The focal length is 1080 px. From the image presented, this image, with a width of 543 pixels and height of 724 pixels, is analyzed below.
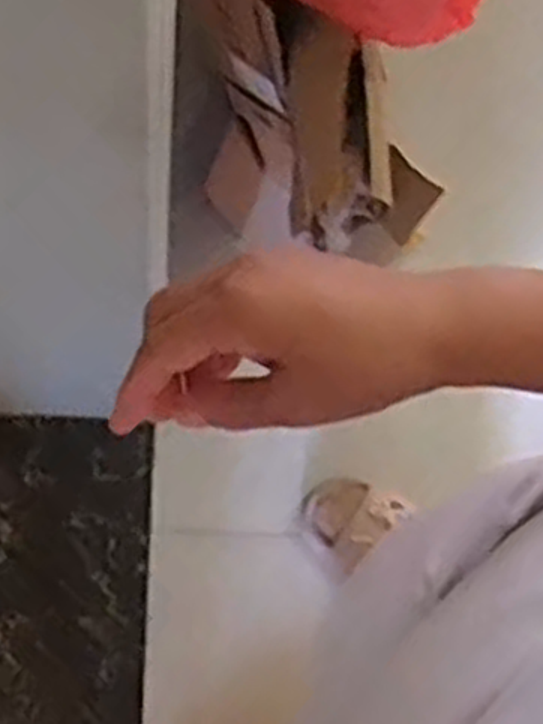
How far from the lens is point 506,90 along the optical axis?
1.93m

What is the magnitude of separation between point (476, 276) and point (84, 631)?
1.01m

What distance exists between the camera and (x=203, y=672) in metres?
1.32

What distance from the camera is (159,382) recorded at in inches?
17.34

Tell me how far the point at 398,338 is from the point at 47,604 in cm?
99.5

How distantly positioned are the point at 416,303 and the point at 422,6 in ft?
1.76

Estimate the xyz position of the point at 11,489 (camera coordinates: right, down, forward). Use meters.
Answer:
(-0.316, 0.154, 1.317)

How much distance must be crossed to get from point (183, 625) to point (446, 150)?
3.484 ft

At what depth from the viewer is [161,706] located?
1.31 meters

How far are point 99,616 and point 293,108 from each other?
647mm

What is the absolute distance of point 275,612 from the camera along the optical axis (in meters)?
1.34

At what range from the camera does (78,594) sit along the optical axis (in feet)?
4.32

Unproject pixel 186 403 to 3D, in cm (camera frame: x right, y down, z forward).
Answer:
(-3.5, 1.7, 44.6)

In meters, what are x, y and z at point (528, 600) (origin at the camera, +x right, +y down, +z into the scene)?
(0.081, 0.074, 0.357)

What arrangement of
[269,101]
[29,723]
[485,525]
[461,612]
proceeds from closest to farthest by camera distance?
[461,612] → [485,525] → [269,101] → [29,723]

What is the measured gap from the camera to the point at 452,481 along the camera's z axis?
1.31m

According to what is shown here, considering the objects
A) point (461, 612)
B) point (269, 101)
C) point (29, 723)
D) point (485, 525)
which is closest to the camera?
point (461, 612)

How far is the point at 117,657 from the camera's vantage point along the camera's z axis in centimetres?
131.4

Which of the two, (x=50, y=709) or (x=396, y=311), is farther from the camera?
(x=50, y=709)

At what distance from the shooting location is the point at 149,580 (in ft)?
4.37

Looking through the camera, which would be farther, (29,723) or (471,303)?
(29,723)

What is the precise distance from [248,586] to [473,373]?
38.05 inches
